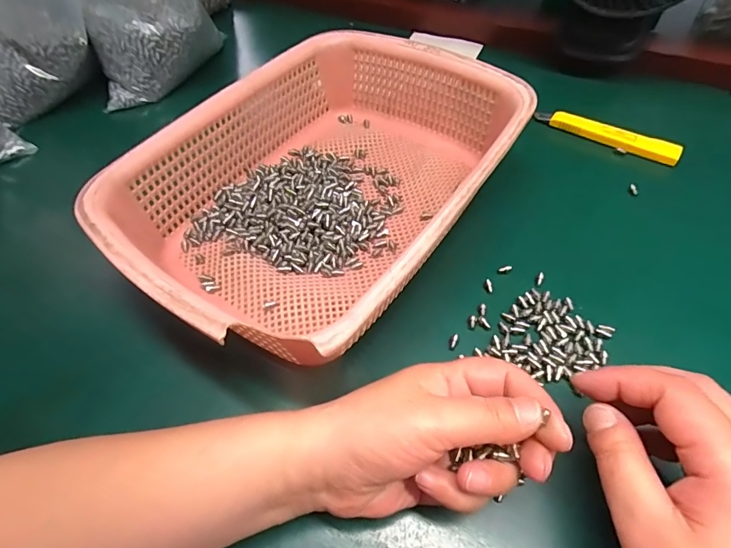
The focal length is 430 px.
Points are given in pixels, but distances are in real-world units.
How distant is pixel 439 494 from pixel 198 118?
29.9 centimetres

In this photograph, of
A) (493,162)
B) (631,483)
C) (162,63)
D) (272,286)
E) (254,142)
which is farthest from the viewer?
(162,63)

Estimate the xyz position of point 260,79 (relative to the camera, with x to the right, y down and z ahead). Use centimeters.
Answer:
(-8.7, -16.1, 35.7)

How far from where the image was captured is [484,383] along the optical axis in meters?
0.212

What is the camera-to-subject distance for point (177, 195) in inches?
13.05

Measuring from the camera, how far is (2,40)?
38.9cm

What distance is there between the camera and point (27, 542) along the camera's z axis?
17.9 cm

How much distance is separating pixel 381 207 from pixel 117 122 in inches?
12.78

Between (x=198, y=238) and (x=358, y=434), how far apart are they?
8.66 inches

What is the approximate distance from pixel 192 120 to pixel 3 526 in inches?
10.34

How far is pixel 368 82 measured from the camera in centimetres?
41.2

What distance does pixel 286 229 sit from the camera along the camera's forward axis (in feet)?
1.084

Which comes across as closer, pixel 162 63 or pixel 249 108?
pixel 249 108

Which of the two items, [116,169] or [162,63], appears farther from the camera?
[162,63]

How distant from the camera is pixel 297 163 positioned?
38.4 centimetres

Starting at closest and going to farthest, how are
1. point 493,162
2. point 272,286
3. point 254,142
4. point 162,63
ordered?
point 493,162 < point 272,286 < point 254,142 < point 162,63

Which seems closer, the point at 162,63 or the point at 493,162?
the point at 493,162

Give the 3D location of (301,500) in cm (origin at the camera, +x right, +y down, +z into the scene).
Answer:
(-2.9, 10.5, 19.9)

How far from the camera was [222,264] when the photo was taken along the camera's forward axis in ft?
1.053

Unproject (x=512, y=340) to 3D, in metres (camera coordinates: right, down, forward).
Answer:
(0.098, 0.044, 0.285)

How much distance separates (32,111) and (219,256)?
0.961 ft

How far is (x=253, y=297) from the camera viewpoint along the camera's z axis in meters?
0.304

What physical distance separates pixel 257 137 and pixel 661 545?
14.58 inches
